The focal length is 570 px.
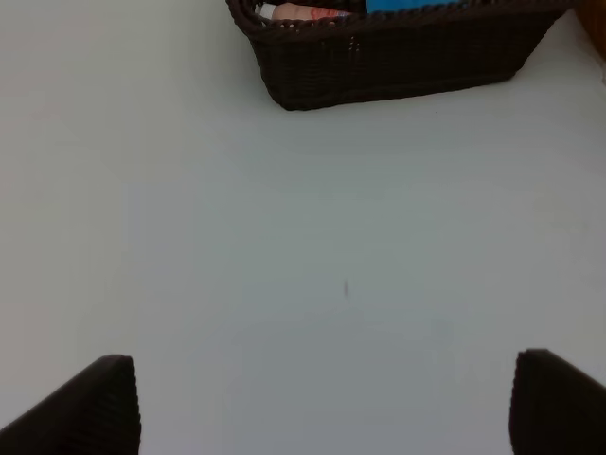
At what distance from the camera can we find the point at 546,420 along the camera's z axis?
10.5cm

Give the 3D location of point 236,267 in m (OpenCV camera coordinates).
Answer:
(-0.044, 0.022, 0.350)

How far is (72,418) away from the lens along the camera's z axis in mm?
94

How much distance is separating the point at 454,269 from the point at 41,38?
36.6 cm

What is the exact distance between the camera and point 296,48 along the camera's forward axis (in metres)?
0.337

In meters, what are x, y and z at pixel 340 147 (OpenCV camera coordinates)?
(0.022, -0.058, 0.400)

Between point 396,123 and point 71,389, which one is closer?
point 71,389

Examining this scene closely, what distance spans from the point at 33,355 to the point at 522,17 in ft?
1.115

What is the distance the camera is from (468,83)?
41.2 cm

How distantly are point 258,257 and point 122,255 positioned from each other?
84 millimetres

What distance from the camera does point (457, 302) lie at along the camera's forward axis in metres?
0.337

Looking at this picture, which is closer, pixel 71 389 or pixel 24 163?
pixel 71 389

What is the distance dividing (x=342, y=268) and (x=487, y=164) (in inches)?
5.06

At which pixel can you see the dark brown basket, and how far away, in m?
(398,66), 0.374 m

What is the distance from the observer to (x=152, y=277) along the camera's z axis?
346 mm

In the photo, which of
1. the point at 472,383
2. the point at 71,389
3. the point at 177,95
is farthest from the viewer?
the point at 177,95

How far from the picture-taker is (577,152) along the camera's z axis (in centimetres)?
39.8

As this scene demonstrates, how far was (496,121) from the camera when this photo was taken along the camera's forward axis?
412 millimetres
